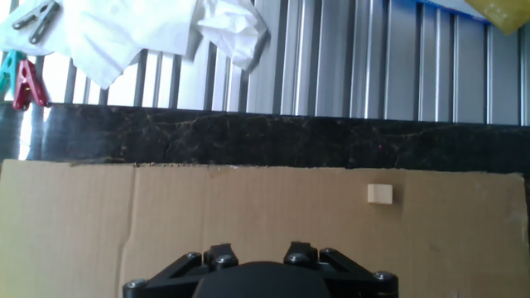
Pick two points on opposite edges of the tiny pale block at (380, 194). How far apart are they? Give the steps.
True size ≈ 2.4 cm
Edge pixels: (368, 194), (392, 194)
Apparent size = 392 - 368 = 24 px
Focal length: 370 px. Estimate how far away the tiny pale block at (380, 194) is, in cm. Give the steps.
Distance from the camera = focal length * true size / apparent size = 370 * 2.4 / 24 = 37.0 cm
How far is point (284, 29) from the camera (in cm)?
44.0
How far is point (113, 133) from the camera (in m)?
0.422
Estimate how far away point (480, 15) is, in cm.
41.9
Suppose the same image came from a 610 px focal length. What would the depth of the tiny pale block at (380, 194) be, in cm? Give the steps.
Distance from the camera = focal length * true size / apparent size = 610 * 2.4 / 24 = 61.0 cm
